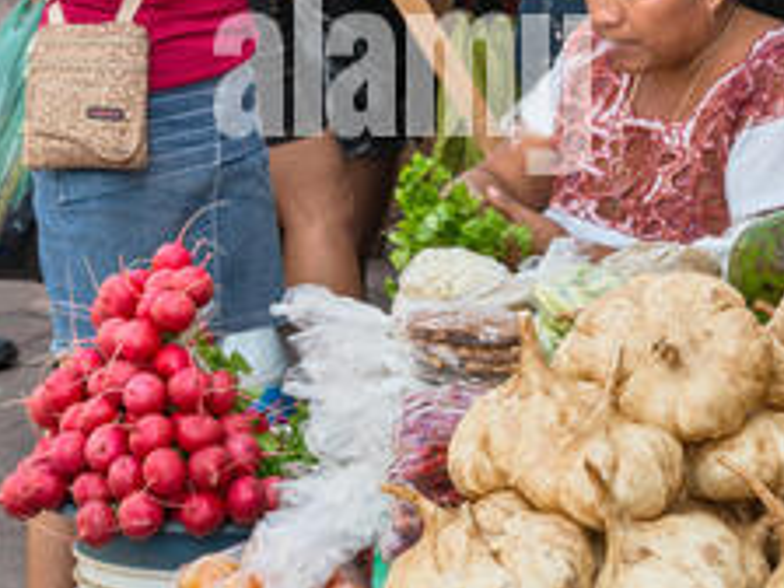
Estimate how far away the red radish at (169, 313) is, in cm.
358.6
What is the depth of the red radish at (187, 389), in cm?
356.2
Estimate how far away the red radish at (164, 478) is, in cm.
349.1
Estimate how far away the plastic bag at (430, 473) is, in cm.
312.5
